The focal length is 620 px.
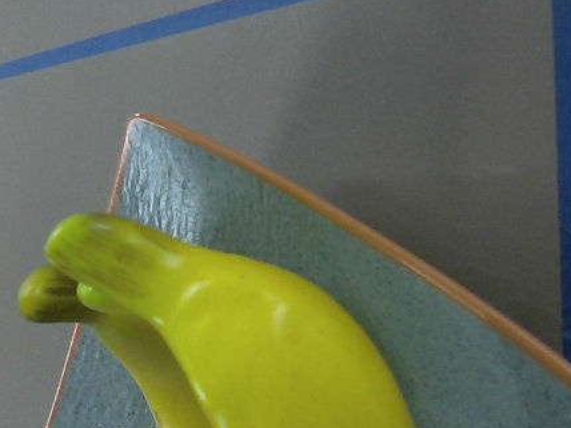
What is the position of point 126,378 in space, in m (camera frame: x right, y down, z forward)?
(-0.067, 0.069, 0.261)

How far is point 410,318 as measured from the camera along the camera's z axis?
7.40 inches

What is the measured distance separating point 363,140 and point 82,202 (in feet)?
0.630

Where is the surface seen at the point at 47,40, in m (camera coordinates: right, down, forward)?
(-0.144, -0.105, 0.377)

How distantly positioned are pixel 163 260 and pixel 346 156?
0.124 meters

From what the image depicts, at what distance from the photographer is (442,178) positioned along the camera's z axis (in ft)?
0.761

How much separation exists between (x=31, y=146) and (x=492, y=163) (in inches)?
11.59

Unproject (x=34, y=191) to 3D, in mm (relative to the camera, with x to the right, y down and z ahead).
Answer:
(-160, -14, 397)

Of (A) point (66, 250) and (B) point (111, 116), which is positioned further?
(B) point (111, 116)

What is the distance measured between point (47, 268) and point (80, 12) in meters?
0.219

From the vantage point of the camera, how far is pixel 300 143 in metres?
0.270

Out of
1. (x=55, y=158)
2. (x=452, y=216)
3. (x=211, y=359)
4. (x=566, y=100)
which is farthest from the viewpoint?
(x=55, y=158)

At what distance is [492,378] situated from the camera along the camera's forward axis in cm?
17.2

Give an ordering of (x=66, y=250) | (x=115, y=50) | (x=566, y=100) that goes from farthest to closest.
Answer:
(x=115, y=50)
(x=566, y=100)
(x=66, y=250)

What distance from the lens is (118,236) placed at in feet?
0.516

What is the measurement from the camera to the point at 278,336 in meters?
0.133

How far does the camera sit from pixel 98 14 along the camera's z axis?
0.347 metres

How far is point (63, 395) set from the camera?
0.286 metres

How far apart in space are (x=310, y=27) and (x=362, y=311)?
12.7 centimetres

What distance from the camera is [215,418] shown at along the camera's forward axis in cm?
13.2

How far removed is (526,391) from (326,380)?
0.222 ft

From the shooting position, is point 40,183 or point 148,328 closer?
point 148,328

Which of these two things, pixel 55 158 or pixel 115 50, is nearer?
pixel 115 50
